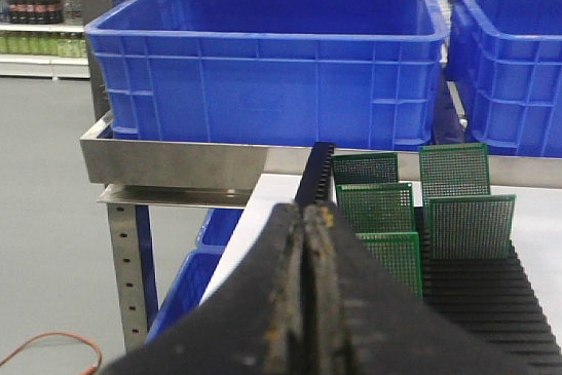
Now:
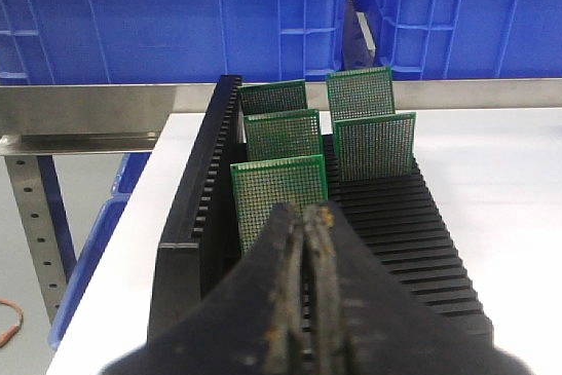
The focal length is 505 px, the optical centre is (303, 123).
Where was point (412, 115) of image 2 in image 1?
[511, 197]
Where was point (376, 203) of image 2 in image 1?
[470, 286]
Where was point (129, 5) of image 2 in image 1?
[234, 72]
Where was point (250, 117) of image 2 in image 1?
[342, 186]
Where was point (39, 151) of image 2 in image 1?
[139, 200]
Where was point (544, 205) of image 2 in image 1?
out of view
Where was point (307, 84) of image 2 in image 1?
[398, 155]
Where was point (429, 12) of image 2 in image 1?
[527, 88]
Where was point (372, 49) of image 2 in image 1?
[463, 120]
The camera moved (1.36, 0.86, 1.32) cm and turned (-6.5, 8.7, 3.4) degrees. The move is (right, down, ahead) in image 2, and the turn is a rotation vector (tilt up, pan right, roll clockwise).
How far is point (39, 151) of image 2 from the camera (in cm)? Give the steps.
Same point in image 1: (139, 200)
Lens distortion: small
With the camera's turn undone = (139, 200) rotated by (6.5, -8.7, -3.4) degrees = (55, 157)
Shift in x = 55 - 39 = 16 px
Pixels from centre = 55 - 303 = -248 px
Depth = (focal length * move right - pixels from centre * move ahead) / shift = (505 * 1.36 - (-248) * 1.32) / 16 = (686.8 - (-327.36)) / 16 = 1014.16 / 16 = 63.4 cm
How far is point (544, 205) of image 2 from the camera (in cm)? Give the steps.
Same point in image 1: out of view, so can't triangulate
Estimated depth ~ 45.3 cm
